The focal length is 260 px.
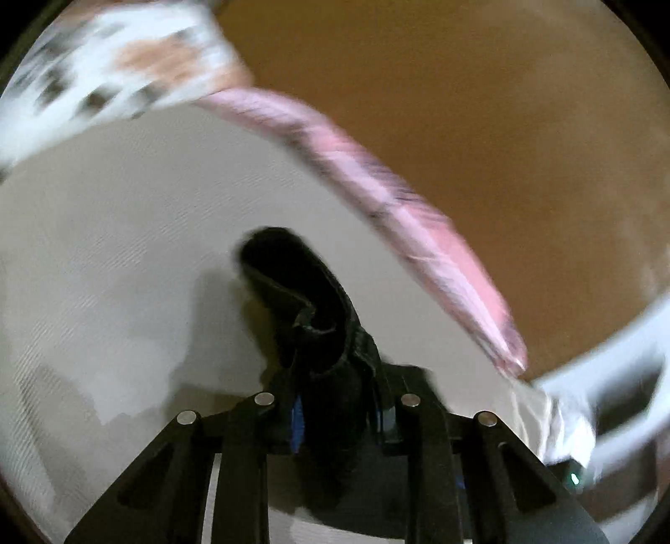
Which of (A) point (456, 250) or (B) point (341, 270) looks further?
(A) point (456, 250)

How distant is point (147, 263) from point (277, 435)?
7.41 inches

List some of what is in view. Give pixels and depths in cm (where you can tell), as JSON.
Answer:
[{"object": "mattress", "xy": [104, 250]}, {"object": "brown wooden panel", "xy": [481, 104], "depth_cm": 42.6}]

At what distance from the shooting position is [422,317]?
45.8cm

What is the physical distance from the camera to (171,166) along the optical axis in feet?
0.773

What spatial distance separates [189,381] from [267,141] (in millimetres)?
419

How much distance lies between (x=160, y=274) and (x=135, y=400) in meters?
0.104

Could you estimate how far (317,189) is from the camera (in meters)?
0.434

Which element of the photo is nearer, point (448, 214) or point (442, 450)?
point (442, 450)

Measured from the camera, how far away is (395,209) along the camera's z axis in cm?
46.8

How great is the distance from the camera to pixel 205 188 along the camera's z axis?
0.850ft

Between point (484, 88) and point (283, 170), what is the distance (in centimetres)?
50.7

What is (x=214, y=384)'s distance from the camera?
17.0cm

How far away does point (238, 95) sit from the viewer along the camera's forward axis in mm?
358

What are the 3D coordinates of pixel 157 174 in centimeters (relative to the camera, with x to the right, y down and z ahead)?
(-19.9, -12.1, 21.7)

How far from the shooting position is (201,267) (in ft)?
0.696

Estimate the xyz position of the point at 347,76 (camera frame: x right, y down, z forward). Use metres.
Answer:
(0.027, -0.508, 0.482)

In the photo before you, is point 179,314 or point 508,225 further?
point 508,225
